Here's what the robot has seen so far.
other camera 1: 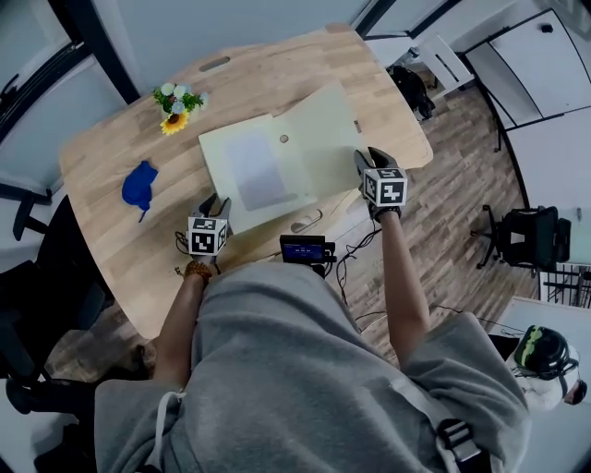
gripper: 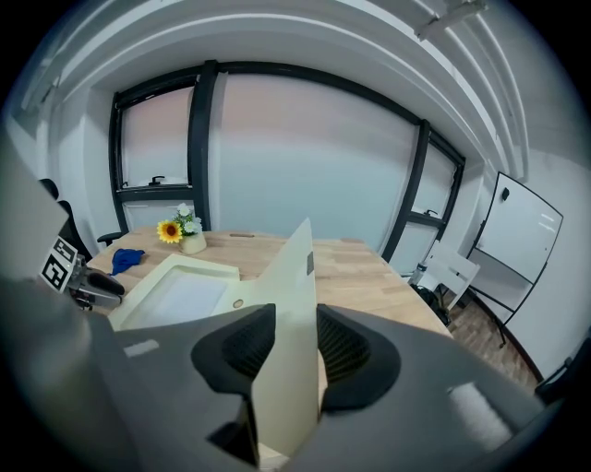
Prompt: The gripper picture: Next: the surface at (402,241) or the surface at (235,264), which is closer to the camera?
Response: the surface at (235,264)

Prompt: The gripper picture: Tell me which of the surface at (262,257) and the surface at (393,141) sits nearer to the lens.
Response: the surface at (262,257)

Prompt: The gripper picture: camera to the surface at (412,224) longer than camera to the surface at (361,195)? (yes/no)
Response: yes

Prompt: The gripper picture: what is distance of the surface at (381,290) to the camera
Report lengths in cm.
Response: 42.6 centimeters

